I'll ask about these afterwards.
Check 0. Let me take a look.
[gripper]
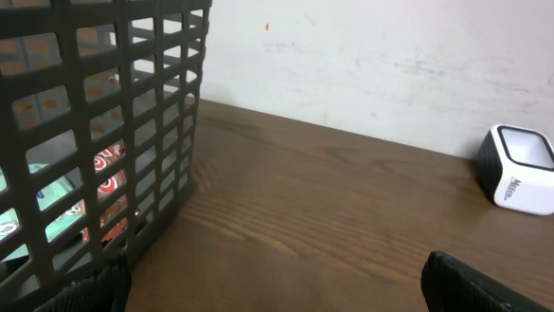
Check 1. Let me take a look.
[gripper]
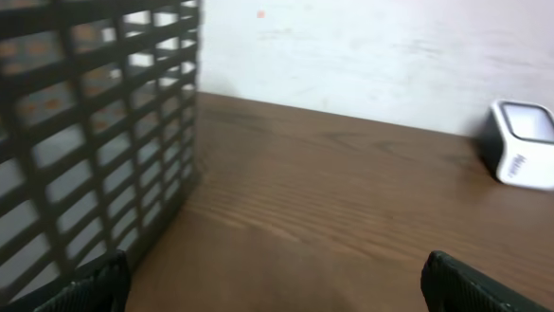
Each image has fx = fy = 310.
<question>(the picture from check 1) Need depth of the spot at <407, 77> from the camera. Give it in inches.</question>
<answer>Around 21.4 inches.</answer>
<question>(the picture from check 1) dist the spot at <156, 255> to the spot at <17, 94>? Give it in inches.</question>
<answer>8.1 inches</answer>
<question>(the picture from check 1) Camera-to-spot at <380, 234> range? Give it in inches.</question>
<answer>Approximately 13.3 inches.</answer>
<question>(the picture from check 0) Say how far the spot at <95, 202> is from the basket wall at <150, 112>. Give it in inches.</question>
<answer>approx 2.8 inches</answer>
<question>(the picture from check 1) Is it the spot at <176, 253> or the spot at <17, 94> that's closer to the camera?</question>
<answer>It looks like the spot at <17, 94> is nearer.</answer>
